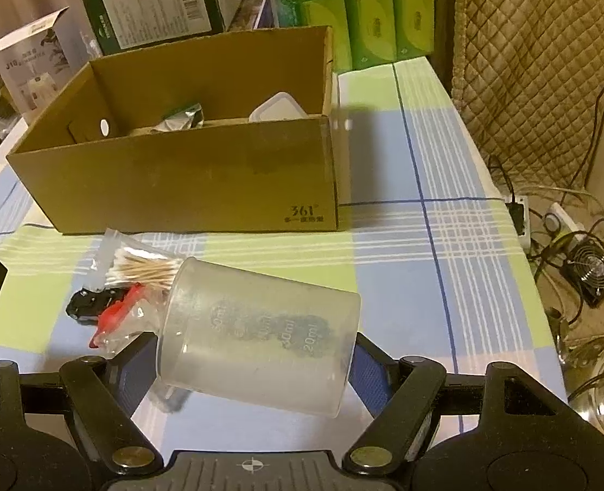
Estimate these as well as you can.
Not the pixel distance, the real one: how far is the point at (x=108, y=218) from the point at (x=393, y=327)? 30.9 cm
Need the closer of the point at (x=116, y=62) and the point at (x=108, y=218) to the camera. the point at (x=108, y=218)
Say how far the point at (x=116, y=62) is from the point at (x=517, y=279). 53.8 cm
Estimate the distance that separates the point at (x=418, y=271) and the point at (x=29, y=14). 187.5 cm
